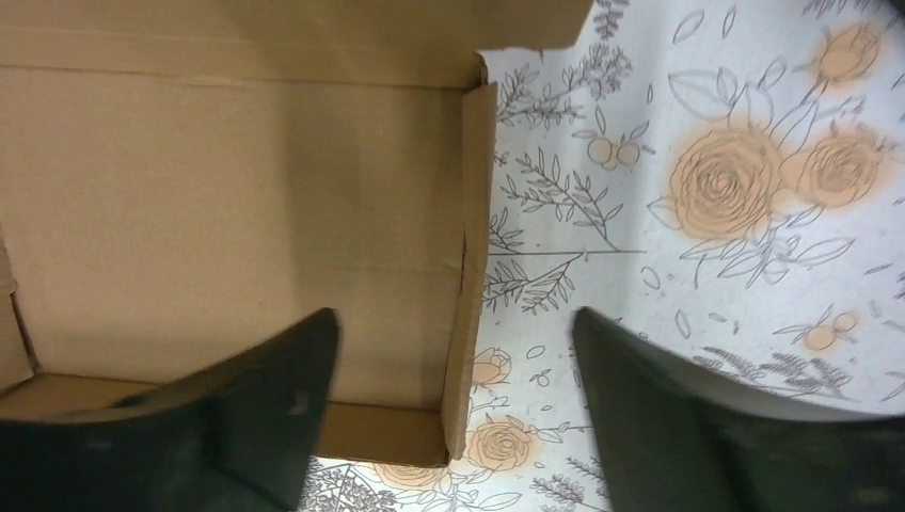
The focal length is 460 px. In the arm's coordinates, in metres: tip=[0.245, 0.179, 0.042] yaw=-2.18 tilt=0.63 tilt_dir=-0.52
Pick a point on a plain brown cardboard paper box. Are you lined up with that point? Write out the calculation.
Plain brown cardboard paper box: at (247, 148)
Where the gripper would land if lowered vertically: (459, 292)
Offset right in the picture ~ -0.082 m
Offset up in the picture ~ 0.053 m
Picture right, in the arm's axes = (cos(yaw), sin(yaw)) = (cos(-2.18), sin(-2.18)) = (-0.572, -0.820)
Picture up, in the arm's axes = (-sin(yaw), cos(yaw)) = (0.820, -0.572)
Move = offset right * picture right + offset up * picture up = -0.082 * (-0.572, -0.820) + 0.053 * (0.820, -0.572) = (0.090, 0.037) m
Target = tip + move = (0.245, 0.179) + (0.090, 0.037) = (0.335, 0.216) m
Distance to move = sqrt(0.090**2 + 0.037**2) = 0.097 m
Lined up (within 0.02 m)? 0.097 >= 0.02, so no
